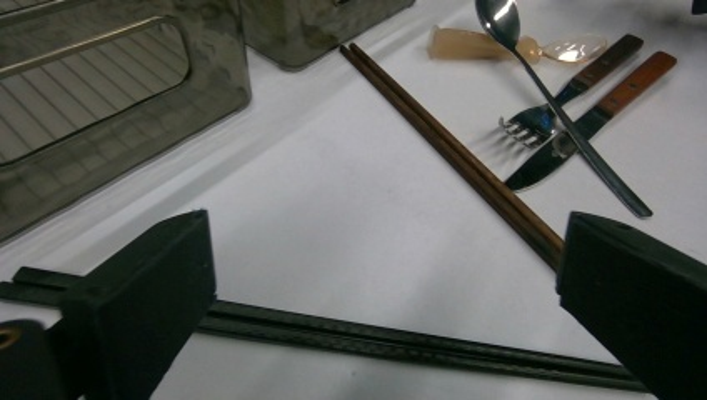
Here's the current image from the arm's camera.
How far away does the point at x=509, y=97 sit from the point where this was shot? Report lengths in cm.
23.7 centimeters.

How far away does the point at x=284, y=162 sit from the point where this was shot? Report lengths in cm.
18.5 centimeters.

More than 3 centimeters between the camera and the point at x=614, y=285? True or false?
True.

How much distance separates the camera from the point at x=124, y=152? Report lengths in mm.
161 millimeters.

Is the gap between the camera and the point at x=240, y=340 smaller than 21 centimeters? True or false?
True.

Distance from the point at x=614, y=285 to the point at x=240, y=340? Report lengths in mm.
117 millimeters.

